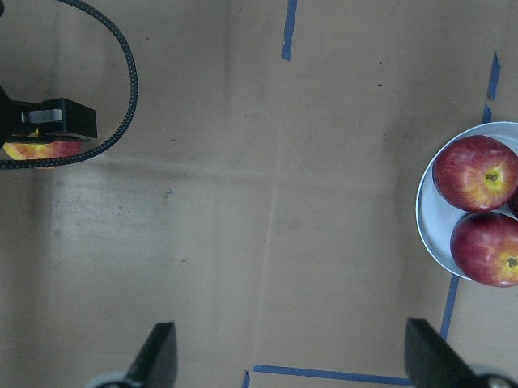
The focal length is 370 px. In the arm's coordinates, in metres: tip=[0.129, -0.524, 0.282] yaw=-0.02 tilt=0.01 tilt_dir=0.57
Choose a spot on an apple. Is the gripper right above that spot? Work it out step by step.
Apple: at (475, 170)
Going straight down, the gripper lands at: (270, 222)
Offset right in the picture ≈ 0.201 m
Offset up in the picture ≈ 0.060 m
Picture right, in the arm's axes = (cos(yaw), sin(yaw)) = (cos(-0.02), sin(-0.02)) = (1.000, -0.020)
Picture up, in the arm's axes = (-sin(yaw), cos(yaw)) = (0.020, 1.000)
Move = offset right × picture right + offset up × picture up = 0.201 × (1.000, -0.020) + 0.060 × (0.020, 1.000) = (0.202, 0.056) m
Target = tip + move = (0.129, -0.524) + (0.202, 0.056) = (0.331, -0.468) m
Distance to move = √(0.202² + 0.056²) = 0.210 m
Lined up (within 0.02 m)? 0.210 ≥ 0.02, so no
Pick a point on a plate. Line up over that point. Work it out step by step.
Plate: at (438, 217)
Going straight down, the gripper lands at: (270, 222)
Offset right in the picture ≈ 0.198 m
Offset up in the picture ≈ 0.002 m
Picture right, in the arm's axes = (cos(yaw), sin(yaw)) = (cos(-0.02), sin(-0.02)) = (1.000, -0.020)
Picture up, in the arm's axes = (-sin(yaw), cos(yaw)) = (0.020, 1.000)
Move = offset right × picture right + offset up × picture up = 0.198 × (1.000, -0.020) + 0.002 × (0.020, 1.000) = (0.198, -0.002) m
Target = tip + move = (0.129, -0.524) + (0.198, -0.002) = (0.327, -0.526) m
Distance to move = √(0.198² + (-0.002)²) = 0.198 m
Lined up to begin with (within 0.02 m)? 0.198 ≥ 0.02, so no
